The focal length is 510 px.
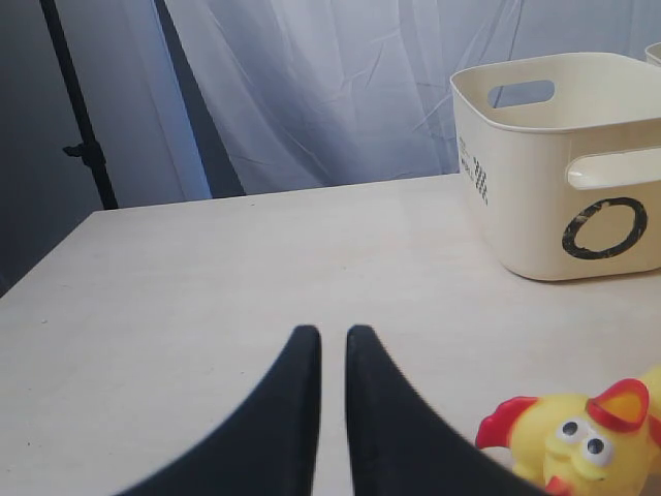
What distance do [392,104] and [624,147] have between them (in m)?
0.479

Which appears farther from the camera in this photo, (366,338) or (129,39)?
(129,39)

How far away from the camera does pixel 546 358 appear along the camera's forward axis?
0.372 meters

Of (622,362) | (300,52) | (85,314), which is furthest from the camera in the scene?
(300,52)

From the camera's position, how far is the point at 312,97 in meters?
0.851

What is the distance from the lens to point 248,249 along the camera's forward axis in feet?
1.901

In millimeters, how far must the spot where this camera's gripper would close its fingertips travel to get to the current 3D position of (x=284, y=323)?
338

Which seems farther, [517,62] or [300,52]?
[300,52]

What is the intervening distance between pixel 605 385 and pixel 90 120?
2.576 feet

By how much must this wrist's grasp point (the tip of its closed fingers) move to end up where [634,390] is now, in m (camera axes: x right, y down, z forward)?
(0.136, 0.043, 0.112)

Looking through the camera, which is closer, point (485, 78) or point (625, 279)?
point (625, 279)

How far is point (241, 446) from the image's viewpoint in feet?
0.229

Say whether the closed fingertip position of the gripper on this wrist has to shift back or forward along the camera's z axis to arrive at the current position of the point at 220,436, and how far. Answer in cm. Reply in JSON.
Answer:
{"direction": "back", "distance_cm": 4.7}

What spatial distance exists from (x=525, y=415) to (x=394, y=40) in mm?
624

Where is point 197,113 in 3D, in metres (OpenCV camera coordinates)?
(-0.250, -0.213, 0.972)

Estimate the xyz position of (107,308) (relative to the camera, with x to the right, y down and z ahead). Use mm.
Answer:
(-223, 84, 516)

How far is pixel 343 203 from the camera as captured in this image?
0.652 meters

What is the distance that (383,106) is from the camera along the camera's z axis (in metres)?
0.821

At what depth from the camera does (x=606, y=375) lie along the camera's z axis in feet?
1.147

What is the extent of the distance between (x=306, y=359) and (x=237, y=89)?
85.3cm

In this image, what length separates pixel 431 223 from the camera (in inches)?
22.52

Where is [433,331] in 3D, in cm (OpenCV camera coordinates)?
(8.5, 8.6, 41.4)

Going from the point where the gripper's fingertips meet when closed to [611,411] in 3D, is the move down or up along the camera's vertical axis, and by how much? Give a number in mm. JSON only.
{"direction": "down", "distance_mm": 53}

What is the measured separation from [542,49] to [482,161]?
0.387m

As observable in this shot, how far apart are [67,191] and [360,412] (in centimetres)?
105.4

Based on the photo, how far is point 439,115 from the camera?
802 millimetres

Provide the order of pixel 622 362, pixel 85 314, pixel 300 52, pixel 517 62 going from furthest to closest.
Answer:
pixel 300 52 > pixel 517 62 > pixel 85 314 > pixel 622 362
